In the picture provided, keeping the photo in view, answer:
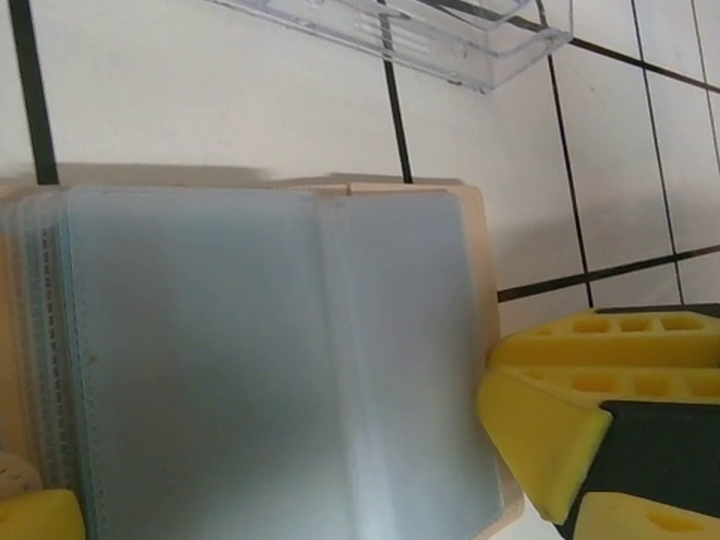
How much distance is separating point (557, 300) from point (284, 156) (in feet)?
0.422

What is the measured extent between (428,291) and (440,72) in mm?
74

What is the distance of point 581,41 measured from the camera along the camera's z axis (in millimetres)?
269

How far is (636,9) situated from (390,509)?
0.296 metres

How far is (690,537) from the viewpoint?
0.246 feet

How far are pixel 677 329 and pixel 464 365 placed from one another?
0.203ft

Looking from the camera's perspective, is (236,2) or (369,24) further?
(369,24)

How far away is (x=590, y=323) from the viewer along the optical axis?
18.1cm

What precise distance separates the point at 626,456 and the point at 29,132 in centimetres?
13.7

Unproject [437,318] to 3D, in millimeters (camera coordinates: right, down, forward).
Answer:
(21, 13, 163)

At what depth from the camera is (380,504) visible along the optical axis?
137 mm

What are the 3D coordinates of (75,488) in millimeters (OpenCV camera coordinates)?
(-45, 35, 90)

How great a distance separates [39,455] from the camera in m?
0.088

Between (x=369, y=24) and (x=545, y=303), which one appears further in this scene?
(x=545, y=303)

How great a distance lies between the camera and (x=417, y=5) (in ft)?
0.617

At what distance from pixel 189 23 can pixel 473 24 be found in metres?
0.112

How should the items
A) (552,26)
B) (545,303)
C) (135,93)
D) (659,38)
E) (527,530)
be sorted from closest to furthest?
(135,93) < (527,530) < (545,303) < (552,26) < (659,38)

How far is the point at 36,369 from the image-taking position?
3.52 inches

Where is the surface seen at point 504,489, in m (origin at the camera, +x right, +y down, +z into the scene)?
(0.043, 0.065, 0.175)

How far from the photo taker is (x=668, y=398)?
13.5cm

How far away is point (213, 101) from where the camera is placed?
0.433ft

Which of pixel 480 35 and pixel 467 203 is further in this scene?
pixel 480 35

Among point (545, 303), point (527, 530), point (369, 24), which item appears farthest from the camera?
point (545, 303)
